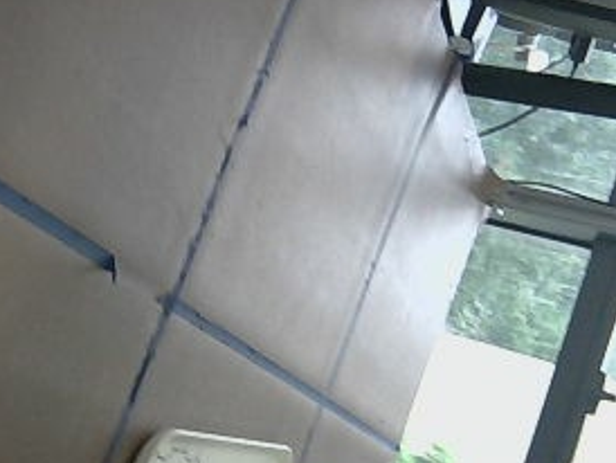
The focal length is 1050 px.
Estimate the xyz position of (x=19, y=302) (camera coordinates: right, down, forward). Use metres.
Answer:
(-0.151, 0.037, 0.536)

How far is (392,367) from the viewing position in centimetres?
126.7

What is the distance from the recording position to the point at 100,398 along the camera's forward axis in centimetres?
63.7

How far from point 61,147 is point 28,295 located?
80 millimetres

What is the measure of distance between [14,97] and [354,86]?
0.45 m

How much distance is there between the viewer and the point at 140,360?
2.213ft

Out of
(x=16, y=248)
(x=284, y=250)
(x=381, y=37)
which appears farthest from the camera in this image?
(x=381, y=37)

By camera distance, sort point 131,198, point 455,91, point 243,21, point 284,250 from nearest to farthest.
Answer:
1. point 131,198
2. point 243,21
3. point 284,250
4. point 455,91

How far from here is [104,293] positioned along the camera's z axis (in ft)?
2.01

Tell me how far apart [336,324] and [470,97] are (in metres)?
0.44

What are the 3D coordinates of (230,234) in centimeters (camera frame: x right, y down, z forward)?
(-5.6, 0.3, 75.5)

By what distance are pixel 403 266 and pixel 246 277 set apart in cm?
43.3

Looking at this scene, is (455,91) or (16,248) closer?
(16,248)

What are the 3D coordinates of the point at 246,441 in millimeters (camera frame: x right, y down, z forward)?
(-51, 174, 855)

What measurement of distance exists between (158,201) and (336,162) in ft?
0.96

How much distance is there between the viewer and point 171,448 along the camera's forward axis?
2.445 feet

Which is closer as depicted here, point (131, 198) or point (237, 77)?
point (131, 198)

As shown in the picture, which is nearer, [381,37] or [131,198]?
[131,198]

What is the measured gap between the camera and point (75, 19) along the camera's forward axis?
0.52 metres

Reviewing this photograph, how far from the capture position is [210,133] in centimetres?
68.8

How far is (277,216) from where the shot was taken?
826mm

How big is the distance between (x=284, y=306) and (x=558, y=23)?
44.7 cm

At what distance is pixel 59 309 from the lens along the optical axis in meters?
0.57
